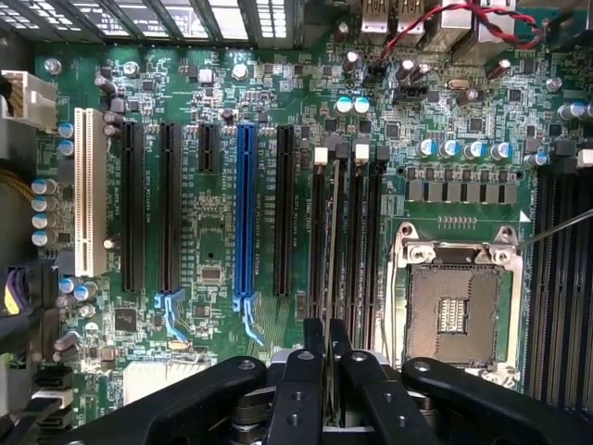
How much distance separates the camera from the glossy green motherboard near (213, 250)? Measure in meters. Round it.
0.20 meters or so.

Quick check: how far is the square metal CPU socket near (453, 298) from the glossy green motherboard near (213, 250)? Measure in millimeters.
It's about 135 millimeters.

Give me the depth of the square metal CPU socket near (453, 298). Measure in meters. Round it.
Roughly 0.20 meters.

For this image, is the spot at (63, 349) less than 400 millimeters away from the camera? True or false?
true

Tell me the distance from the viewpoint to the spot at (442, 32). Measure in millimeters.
Maybe 173 millimeters.

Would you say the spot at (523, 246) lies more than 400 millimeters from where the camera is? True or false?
false

